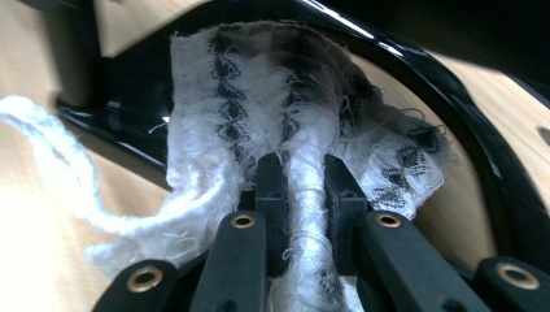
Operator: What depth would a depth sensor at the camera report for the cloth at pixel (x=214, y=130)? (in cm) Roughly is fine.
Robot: 10
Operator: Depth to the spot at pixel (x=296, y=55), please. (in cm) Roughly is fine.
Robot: 12
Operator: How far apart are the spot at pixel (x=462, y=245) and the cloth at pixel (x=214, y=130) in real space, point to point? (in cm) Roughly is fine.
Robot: 15
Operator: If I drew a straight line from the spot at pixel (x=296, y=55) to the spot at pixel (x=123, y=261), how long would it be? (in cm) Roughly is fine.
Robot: 10
